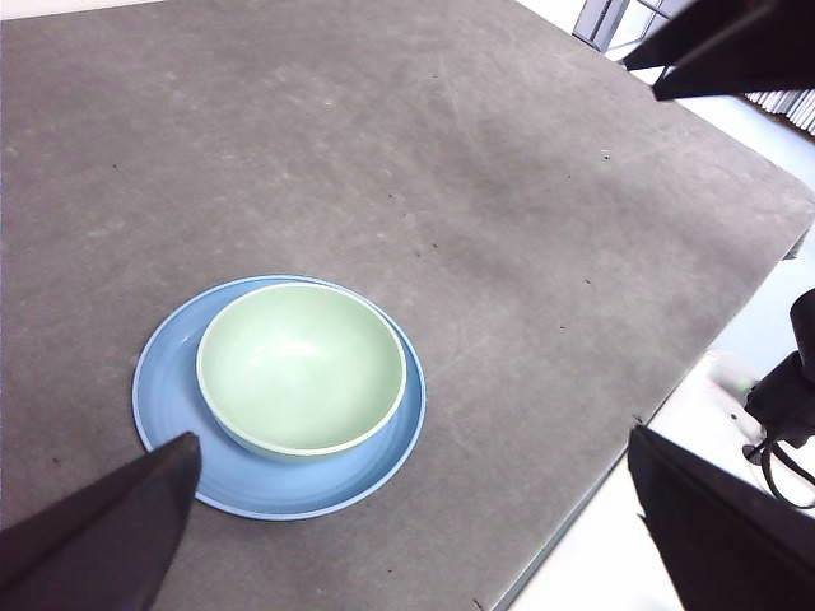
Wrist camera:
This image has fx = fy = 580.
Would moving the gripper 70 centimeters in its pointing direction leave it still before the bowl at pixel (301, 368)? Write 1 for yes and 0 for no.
0
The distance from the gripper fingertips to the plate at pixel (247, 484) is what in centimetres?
approximately 29.5 centimeters
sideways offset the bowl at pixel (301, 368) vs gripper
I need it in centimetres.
9.0 centimeters left
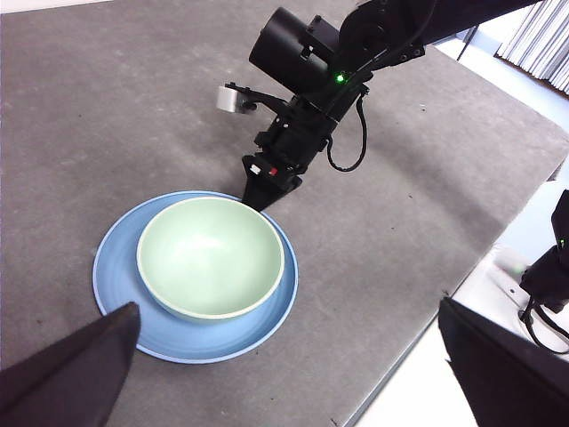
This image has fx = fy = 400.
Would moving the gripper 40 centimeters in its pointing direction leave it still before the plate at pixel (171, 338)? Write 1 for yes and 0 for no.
0
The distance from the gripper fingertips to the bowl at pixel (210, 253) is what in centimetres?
approximately 33.4 centimeters
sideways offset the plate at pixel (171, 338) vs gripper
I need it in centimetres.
11.3 centimeters left
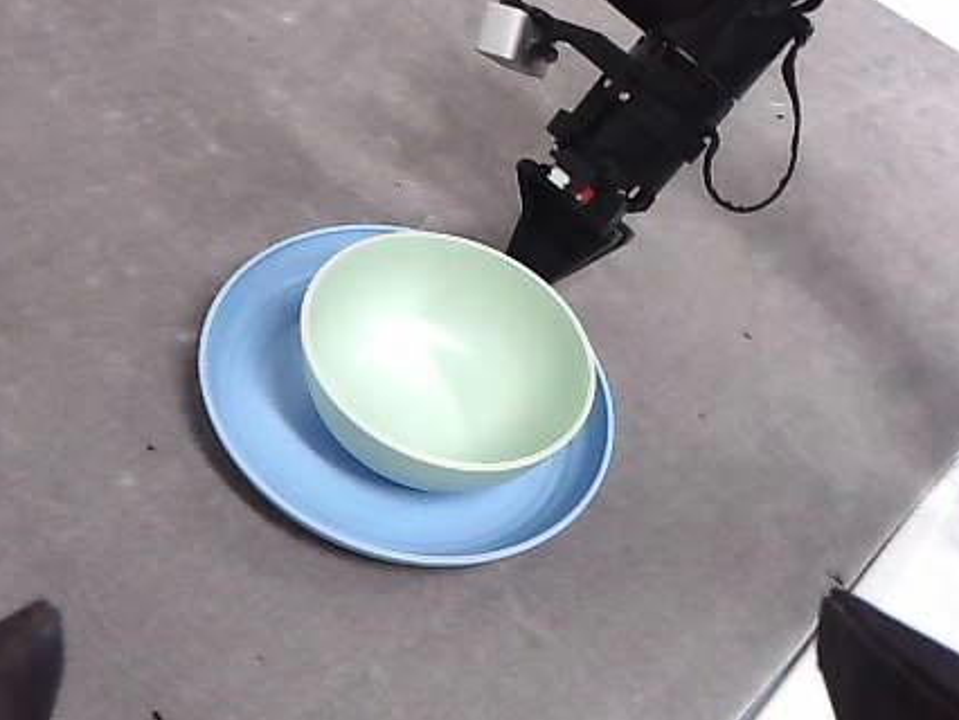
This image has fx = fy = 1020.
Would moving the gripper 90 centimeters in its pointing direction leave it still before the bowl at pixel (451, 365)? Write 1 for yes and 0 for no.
0
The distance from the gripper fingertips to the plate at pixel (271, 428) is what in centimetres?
approximately 35.0 centimeters
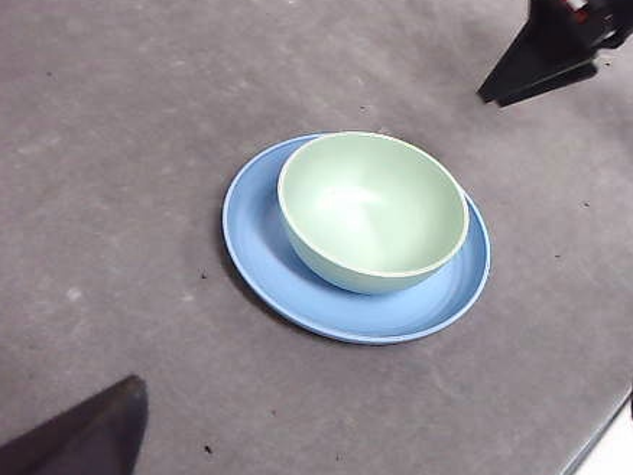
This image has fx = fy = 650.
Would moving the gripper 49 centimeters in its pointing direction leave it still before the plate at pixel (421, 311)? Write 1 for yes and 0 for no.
0
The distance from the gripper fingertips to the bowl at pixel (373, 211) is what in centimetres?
approximately 39.8 centimeters
